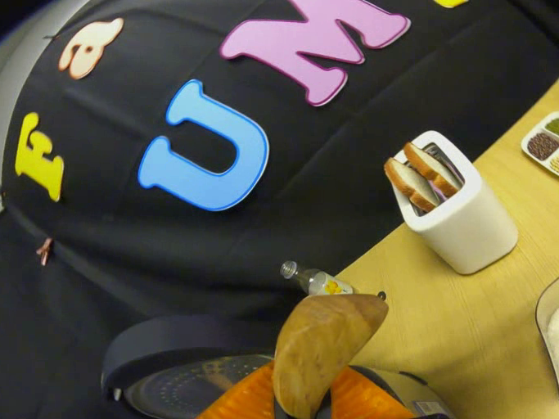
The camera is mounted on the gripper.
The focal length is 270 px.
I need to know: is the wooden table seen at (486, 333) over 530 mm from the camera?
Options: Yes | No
No
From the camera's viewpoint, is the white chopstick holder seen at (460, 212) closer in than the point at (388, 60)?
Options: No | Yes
Yes
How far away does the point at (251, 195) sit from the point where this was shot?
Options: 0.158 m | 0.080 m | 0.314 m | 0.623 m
0.623 m
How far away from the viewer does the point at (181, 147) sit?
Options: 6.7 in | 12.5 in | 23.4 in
23.4 in
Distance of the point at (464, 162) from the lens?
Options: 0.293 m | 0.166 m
0.293 m
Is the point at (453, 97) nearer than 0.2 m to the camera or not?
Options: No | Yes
No
